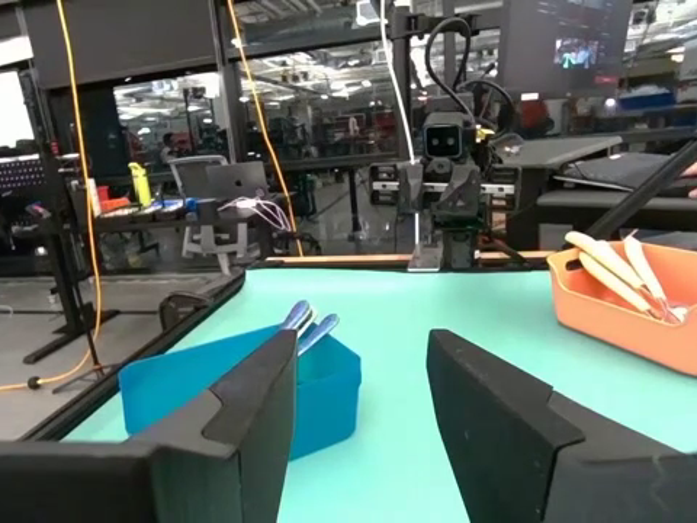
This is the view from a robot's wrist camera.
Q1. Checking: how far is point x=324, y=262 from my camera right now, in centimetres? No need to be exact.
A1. Around 88 cm

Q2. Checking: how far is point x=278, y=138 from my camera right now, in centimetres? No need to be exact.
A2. Around 368 cm

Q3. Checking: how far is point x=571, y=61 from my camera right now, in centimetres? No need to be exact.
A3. Around 116 cm

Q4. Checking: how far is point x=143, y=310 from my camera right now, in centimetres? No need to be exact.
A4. Around 318 cm

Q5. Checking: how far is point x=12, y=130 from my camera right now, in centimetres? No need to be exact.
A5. Around 337 cm

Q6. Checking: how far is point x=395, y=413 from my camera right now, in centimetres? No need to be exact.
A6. Around 42 cm

